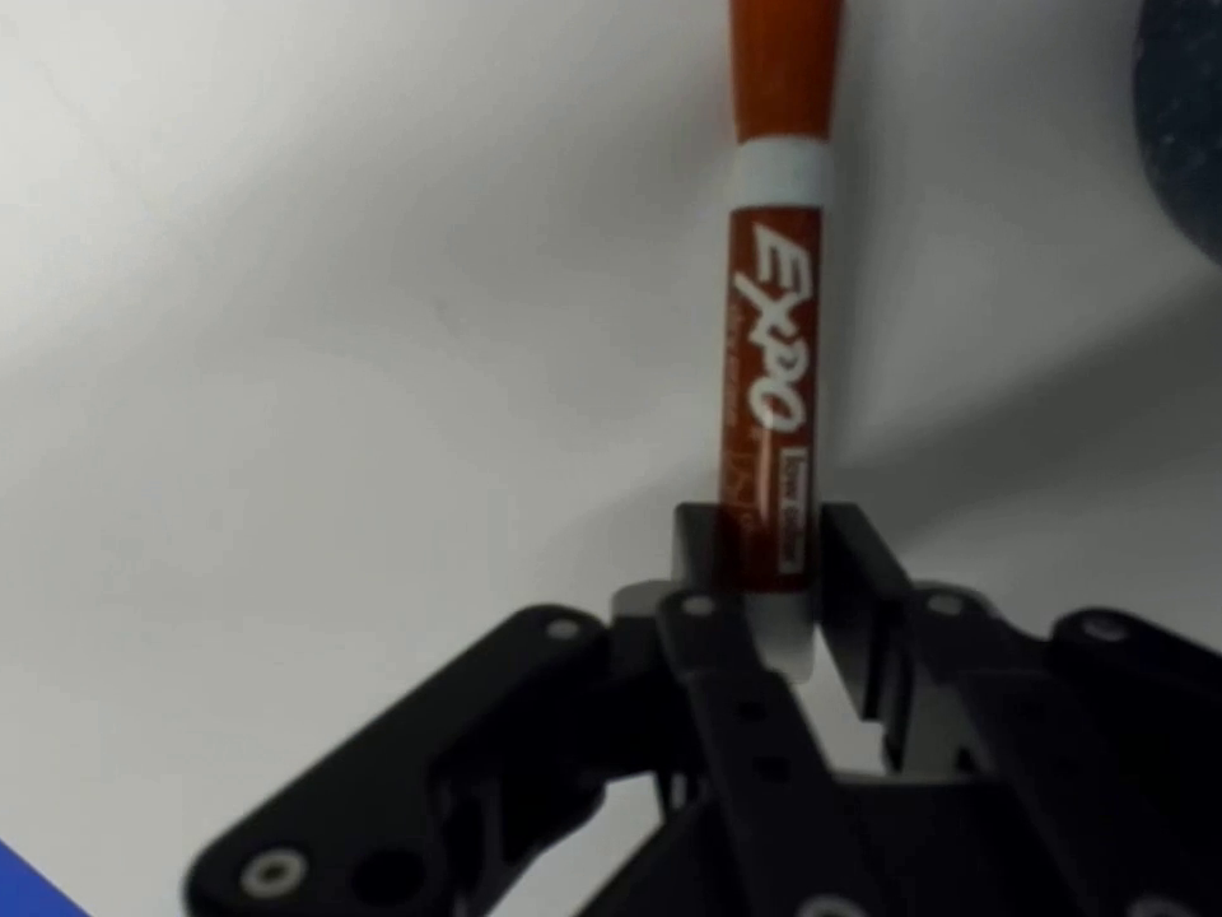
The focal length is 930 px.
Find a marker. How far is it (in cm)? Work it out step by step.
Location: (778, 233)
Endpoints: (726, 320), (817, 322)
Size in pixels = √((817 − 726)² + (322 − 320)²) = 91 px
Real size ≈ 1.5 cm
Depth = focal length × real size / size in pixels = 930 × 1.5 / 91 = 15.3 cm
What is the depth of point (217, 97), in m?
0.16
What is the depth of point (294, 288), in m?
0.18
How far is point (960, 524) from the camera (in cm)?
20.2
